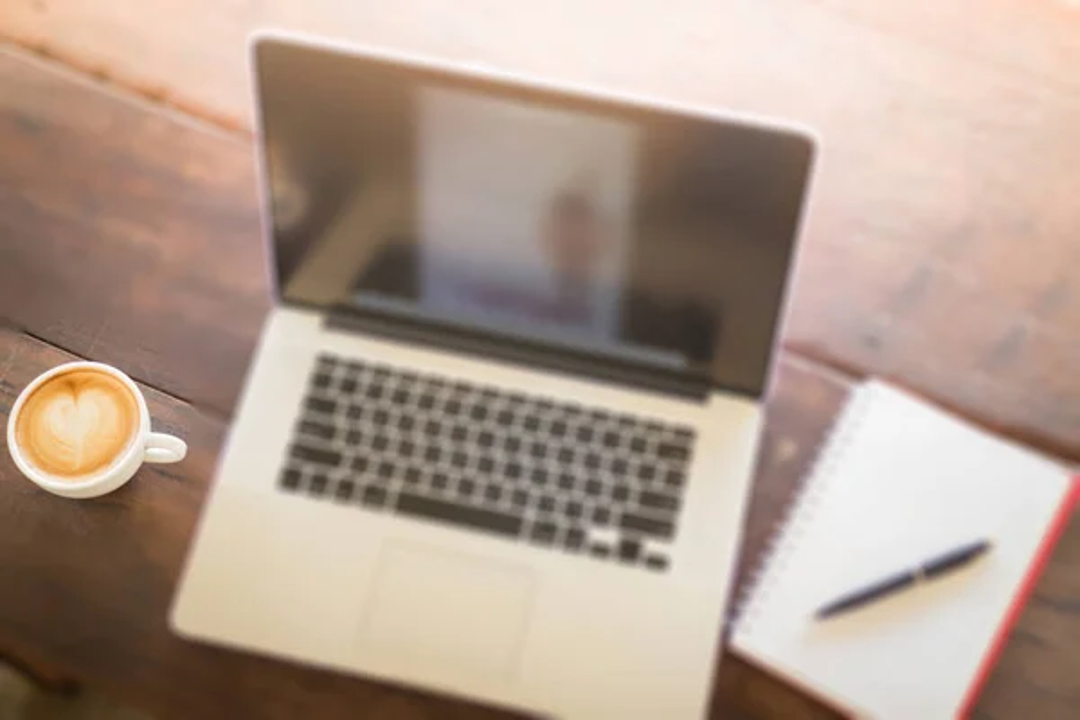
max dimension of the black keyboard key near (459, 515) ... 0.3 feet
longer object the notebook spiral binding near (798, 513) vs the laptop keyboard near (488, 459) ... the laptop keyboard
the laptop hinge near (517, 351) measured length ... 0.9 feet
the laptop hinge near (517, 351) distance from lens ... 4.2 feet
